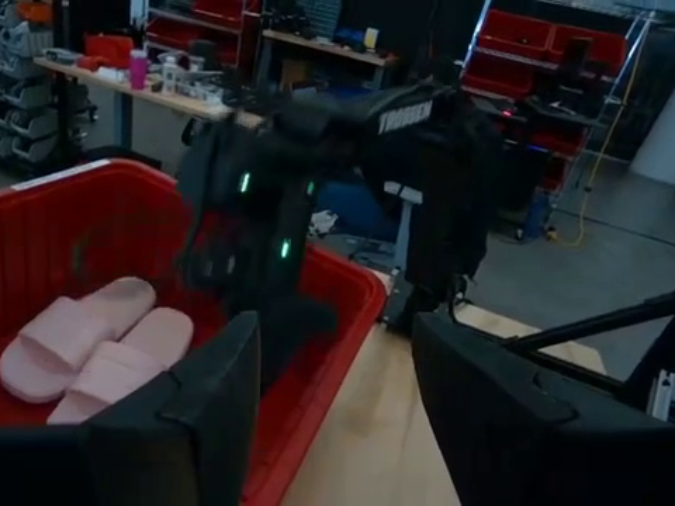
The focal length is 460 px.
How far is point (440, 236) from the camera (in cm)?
69.4
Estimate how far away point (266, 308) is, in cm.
37.2
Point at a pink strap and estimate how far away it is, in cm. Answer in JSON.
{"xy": [66, 331], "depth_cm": 55.9}
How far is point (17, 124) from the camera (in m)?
2.606
